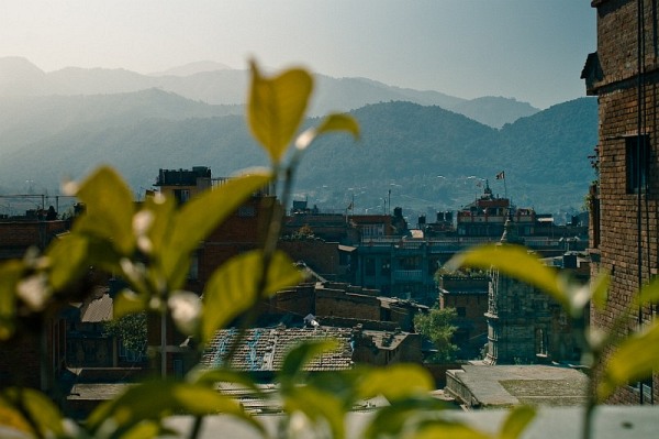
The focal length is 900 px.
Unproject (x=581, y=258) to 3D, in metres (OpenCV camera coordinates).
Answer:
(11.59, 1.77, 41.41)

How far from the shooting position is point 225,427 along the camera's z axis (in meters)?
1.29

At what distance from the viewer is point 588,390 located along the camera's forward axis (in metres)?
0.84

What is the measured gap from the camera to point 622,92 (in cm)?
940

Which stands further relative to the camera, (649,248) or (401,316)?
(401,316)

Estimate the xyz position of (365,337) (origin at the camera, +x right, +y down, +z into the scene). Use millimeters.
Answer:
(1036, 3410, 26125)

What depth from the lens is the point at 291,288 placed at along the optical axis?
33.4 meters

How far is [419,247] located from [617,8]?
54689mm

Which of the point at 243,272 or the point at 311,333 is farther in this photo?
the point at 311,333

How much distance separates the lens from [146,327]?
98.8ft

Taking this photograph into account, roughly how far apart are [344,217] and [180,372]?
1837 inches

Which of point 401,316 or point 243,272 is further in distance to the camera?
point 401,316

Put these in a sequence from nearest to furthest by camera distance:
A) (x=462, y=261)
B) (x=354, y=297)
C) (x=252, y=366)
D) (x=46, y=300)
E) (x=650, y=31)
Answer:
1. (x=46, y=300)
2. (x=462, y=261)
3. (x=650, y=31)
4. (x=252, y=366)
5. (x=354, y=297)

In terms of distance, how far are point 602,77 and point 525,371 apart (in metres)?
17.8

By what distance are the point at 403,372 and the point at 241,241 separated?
103 feet

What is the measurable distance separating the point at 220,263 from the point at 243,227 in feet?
5.00

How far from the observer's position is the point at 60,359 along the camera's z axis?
830 inches

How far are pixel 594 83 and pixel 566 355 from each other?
26.4m

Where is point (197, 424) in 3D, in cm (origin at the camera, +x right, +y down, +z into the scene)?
(-12, 19, 82)

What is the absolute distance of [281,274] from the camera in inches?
35.7

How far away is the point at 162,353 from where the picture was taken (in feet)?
4.00

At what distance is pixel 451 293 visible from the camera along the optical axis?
4681 cm

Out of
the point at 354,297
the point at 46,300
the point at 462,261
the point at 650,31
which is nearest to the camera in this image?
the point at 46,300
